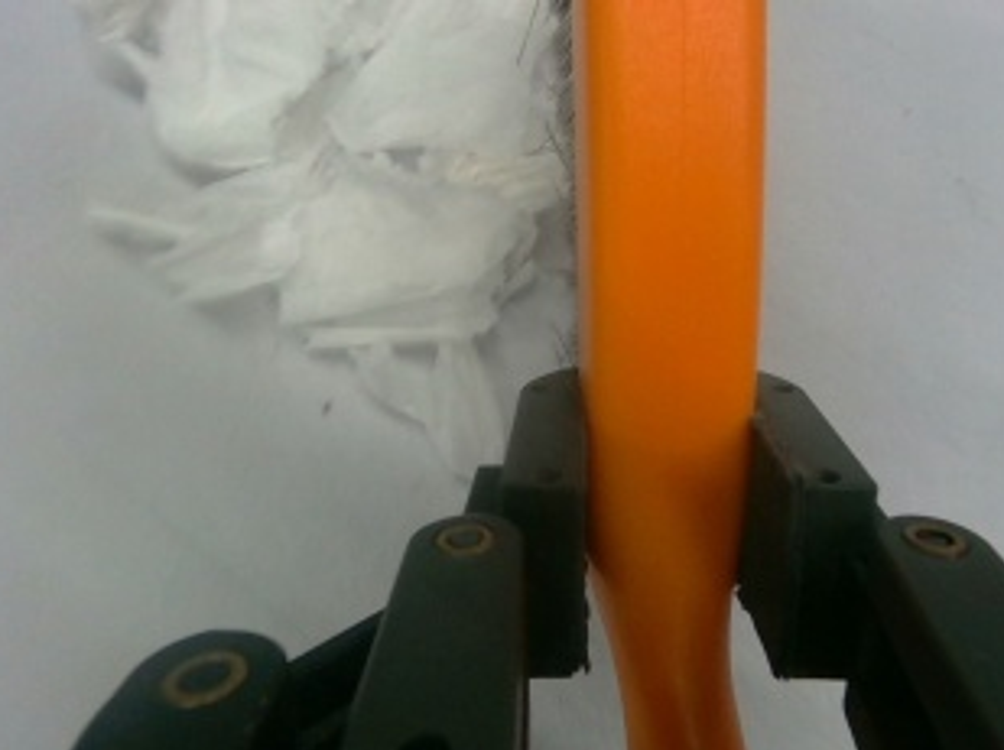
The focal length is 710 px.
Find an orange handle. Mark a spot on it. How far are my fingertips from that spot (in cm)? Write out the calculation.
Where the fingertips would meet: at (649, 430), depth ≈ 11.2 cm
Orange handle: at (667, 56), depth ≈ 8.1 cm
Forward = object depth − fingertip depth = 8.1 − 11.2 = -3.1 cm
Right of the fingertips ≈ 0.0 cm
Down from the fingertips ≈ -4.5 cm
Total distance = √(forward² + right² + down²) = √((-3.1)² + 0.0² + (-4.5)²) = 5.5 cm
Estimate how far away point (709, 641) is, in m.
0.10
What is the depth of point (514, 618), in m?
0.06
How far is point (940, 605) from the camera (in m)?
0.06
